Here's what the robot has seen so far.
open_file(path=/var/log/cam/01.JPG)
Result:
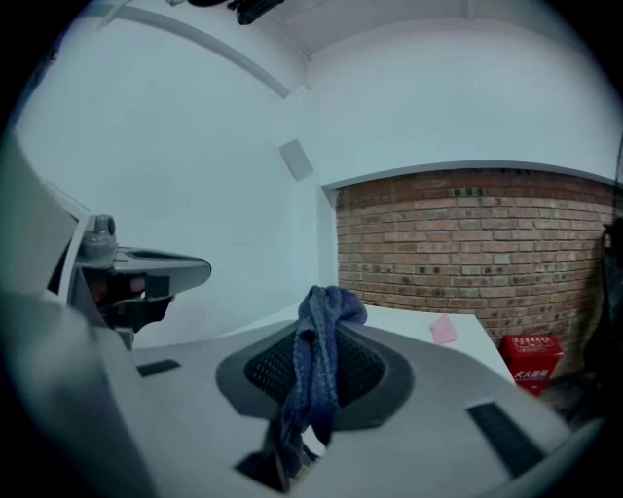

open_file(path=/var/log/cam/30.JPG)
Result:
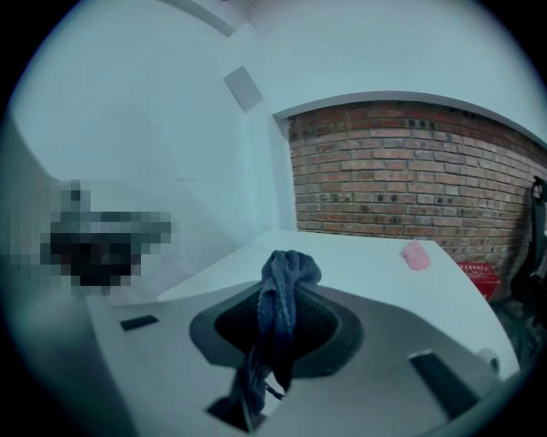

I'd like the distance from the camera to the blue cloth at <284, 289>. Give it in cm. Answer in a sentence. The photo places the blue cloth at <284, 289> at a depth of 9.0 cm.
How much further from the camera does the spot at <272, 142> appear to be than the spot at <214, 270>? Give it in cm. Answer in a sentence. Taking the spot at <214, 270> as the reference, the spot at <272, 142> is farther away by 25.1 cm.
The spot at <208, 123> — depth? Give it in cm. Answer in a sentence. Along the camera's viewing axis, the spot at <208, 123> is 45.2 cm out.
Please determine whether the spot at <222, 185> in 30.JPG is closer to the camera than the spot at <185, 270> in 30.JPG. no
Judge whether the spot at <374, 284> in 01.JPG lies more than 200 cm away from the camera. no
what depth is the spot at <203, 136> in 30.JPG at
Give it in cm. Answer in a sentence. Looking through the camera, the spot at <203, 136> in 30.JPG is about 44.7 cm away.
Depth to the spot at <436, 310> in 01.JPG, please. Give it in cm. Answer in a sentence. The z-distance from the camera to the spot at <436, 310> in 01.JPG is 64.3 cm.
